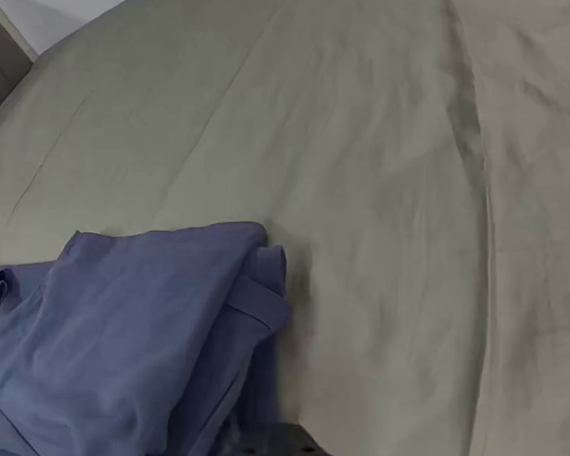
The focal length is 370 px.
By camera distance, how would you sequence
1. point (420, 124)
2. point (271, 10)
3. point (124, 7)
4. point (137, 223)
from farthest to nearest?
point (124, 7) > point (271, 10) > point (137, 223) > point (420, 124)

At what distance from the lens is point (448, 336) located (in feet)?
0.526

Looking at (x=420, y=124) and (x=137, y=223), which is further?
(x=137, y=223)

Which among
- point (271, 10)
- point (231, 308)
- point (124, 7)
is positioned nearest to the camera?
point (231, 308)

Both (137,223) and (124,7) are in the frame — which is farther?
(124,7)

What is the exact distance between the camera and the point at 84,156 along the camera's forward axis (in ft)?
1.234

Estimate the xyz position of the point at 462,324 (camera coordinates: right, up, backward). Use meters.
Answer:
(0.086, -0.044, -0.161)

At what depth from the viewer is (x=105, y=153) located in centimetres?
36.1

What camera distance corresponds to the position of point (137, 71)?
0.470m

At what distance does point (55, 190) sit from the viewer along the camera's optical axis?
36.0cm

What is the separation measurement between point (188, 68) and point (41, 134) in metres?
0.271

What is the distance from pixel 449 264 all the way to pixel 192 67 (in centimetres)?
36.5

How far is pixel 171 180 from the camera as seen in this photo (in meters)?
0.292

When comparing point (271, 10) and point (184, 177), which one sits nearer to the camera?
point (184, 177)

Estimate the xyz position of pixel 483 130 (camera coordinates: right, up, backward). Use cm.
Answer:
(13.4, 7.0, -22.6)

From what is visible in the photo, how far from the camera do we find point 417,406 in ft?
0.481

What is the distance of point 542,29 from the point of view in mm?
282

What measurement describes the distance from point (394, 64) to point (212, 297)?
0.249 metres

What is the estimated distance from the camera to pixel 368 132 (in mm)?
255

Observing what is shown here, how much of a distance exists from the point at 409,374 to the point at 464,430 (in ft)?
0.122

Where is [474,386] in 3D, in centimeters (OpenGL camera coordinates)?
(8.7, -6.9, -14.3)

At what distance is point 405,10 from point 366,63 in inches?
4.70

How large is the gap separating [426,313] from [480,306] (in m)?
0.028
